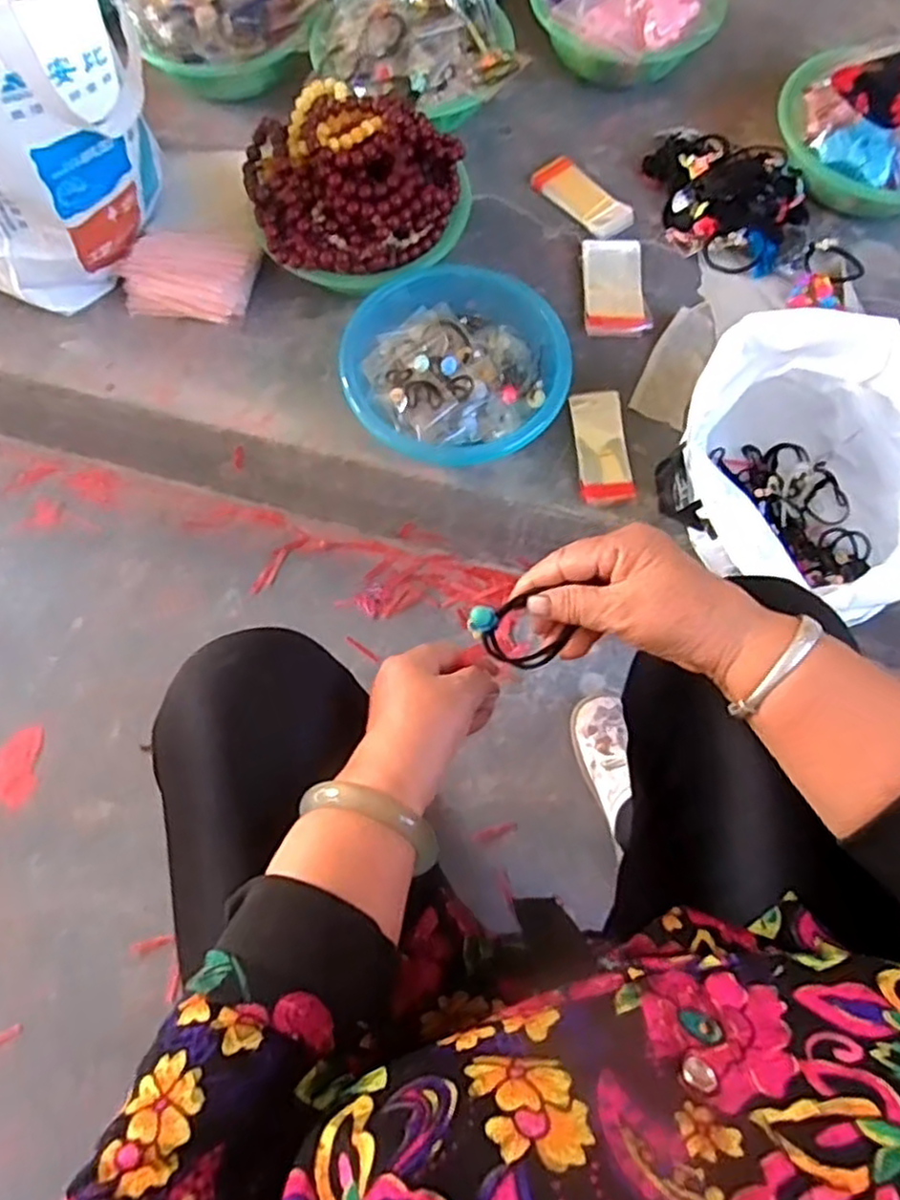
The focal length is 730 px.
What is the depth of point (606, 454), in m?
0.760
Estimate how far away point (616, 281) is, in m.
0.825
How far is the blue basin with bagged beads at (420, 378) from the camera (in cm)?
75.7
